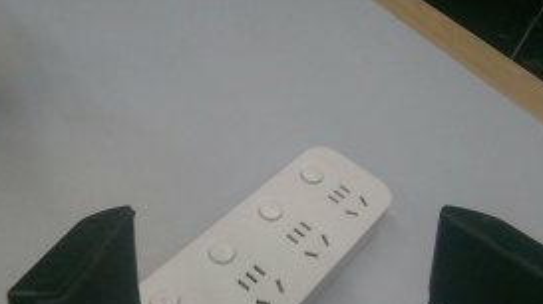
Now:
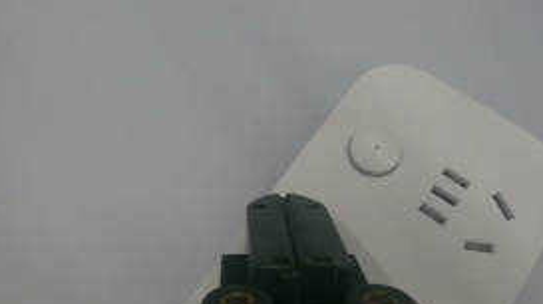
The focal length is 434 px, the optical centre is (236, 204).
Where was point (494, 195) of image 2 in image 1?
[358, 195]
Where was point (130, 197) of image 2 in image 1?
[192, 193]
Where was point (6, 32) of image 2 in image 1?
[138, 118]
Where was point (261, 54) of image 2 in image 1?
[262, 145]
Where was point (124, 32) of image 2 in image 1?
[196, 127]
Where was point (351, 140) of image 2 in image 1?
[300, 168]
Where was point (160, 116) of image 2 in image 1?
[210, 162]
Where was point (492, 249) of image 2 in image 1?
[356, 212]
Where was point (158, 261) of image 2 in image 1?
[203, 221]
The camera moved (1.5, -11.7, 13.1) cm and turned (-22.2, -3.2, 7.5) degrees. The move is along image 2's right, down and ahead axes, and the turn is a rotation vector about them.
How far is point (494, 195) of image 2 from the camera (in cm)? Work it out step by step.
Match in image 1: (358, 195)
Lens distortion: small
With the camera's turn undone = (358, 195) rotated by (22.2, 3.2, -7.5) degrees = (384, -6)
Disparity in y = -6 − 195 = -201 px
Pixels from centre = -6 − 204 = -210 px
Depth = (focal length × move down − pixels from centre × move ahead) ÷ disparity = (434 × (-11.7) − (-210) × 13.1) ÷ (-201) = (-5077.8 − (-2751)) ÷ (-201) = -2326.8 ÷ (-201) = 11.6 cm
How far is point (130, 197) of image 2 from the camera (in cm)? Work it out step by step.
Match in image 1: (192, 193)
Lens distortion: small
With the camera's turn undone = (192, 193) rotated by (22.2, 3.2, -7.5) degrees = (201, 20)
Disparity in y = 20 − 197 = -177 px
Pixels from centre = 20 − 204 = -184 px
Depth = (focal length × move down − pixels from centre × move ahead) ÷ disparity = (434 × (-11.7) − (-184) × 13.1) ÷ (-177) = (-5077.8 − (-2410.4)) ÷ (-177) = -2667.4 ÷ (-177) = 15.1 cm
